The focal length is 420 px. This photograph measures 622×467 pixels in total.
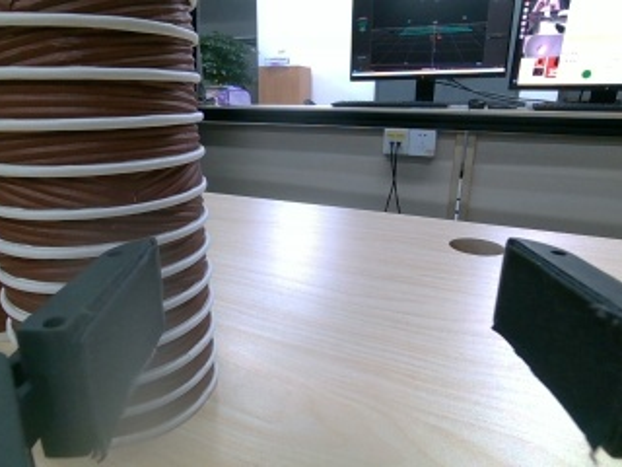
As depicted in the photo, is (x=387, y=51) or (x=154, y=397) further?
(x=387, y=51)

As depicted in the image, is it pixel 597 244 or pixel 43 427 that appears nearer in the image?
pixel 43 427

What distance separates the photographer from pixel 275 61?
4.407 meters

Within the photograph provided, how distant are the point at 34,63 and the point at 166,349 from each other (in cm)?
11.1

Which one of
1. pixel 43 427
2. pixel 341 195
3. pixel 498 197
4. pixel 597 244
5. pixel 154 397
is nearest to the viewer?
pixel 43 427

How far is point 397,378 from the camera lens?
21.7 centimetres

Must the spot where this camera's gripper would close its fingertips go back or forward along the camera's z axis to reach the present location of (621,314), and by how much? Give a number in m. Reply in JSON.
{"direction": "back", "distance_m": 0.043}

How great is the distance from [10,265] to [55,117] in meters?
0.058

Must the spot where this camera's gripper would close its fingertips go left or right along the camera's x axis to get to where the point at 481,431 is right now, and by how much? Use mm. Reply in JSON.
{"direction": "right", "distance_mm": 69}

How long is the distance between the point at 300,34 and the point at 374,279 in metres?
4.550

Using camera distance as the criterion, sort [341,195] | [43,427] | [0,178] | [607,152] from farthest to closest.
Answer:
[341,195] > [607,152] > [0,178] > [43,427]

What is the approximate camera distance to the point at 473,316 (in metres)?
0.280

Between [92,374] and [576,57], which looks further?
[576,57]

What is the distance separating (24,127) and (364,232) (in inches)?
13.94

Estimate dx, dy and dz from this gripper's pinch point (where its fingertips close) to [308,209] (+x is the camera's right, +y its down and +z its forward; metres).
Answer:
(-0.008, -0.037, 0.420)

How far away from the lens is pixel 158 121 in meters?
0.144

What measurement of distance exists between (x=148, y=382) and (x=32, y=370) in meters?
0.113

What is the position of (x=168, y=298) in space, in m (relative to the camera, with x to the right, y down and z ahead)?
(-0.056, 0.026, 0.164)

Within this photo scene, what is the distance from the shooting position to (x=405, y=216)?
50.3 centimetres

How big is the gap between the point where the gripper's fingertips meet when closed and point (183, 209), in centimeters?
7.6

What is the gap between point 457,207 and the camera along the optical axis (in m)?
1.399

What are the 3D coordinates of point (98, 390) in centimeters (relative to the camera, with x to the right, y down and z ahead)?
(-3.5, 2.6, 6.8)

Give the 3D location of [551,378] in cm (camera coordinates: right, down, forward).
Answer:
(4.8, 2.9, 8.7)

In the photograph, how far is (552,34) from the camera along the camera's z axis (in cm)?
145.7

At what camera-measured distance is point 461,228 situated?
18.12 inches

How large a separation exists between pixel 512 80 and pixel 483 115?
43.9cm

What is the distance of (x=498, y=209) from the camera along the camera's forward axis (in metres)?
1.352
